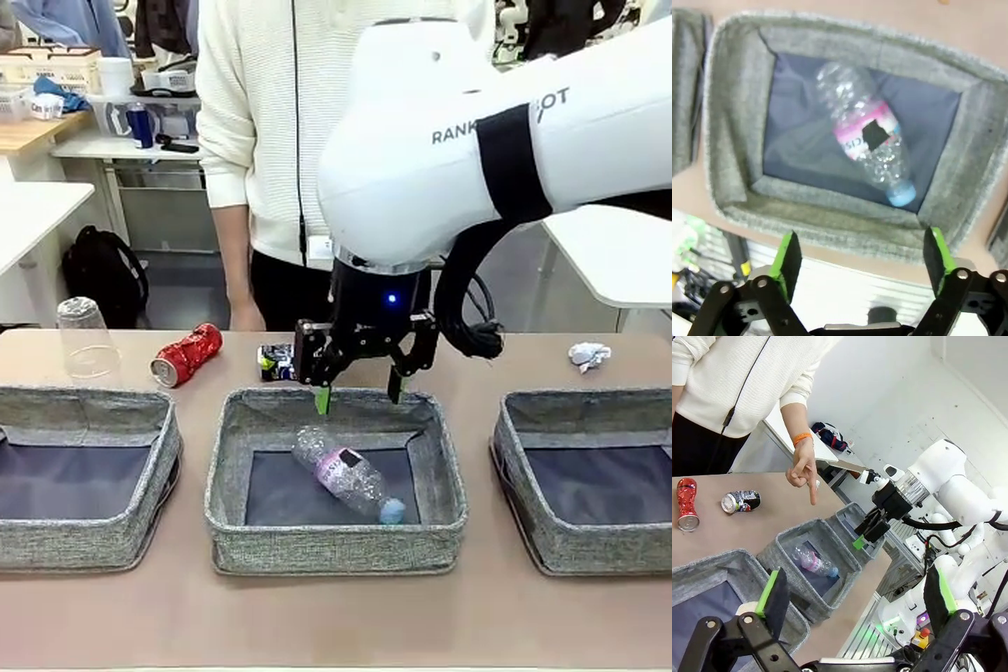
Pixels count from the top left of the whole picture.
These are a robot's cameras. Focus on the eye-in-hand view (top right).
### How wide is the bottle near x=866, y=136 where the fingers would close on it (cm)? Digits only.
6.1

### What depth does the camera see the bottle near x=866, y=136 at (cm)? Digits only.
24.1

